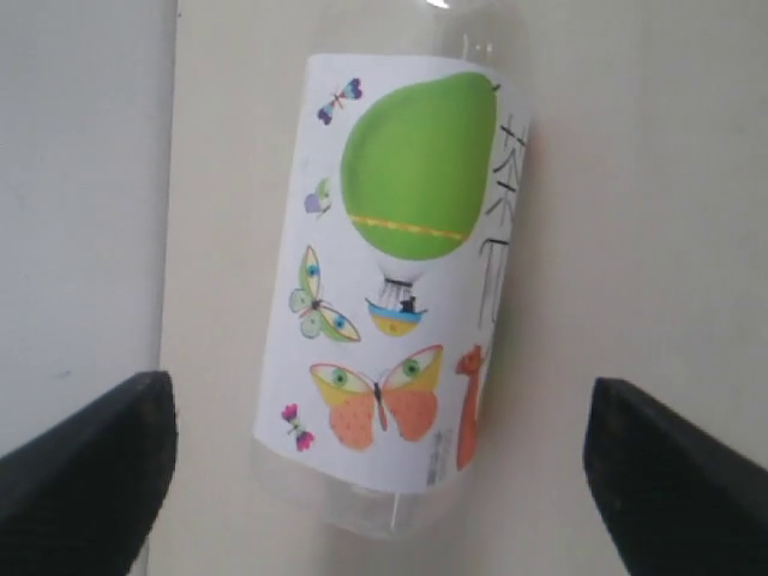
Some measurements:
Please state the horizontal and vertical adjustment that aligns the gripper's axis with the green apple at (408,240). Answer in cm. 0.5 cm right, 2.4 cm up.
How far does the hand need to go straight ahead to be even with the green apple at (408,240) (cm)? 4.2 cm.
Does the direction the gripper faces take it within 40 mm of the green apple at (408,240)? Yes.
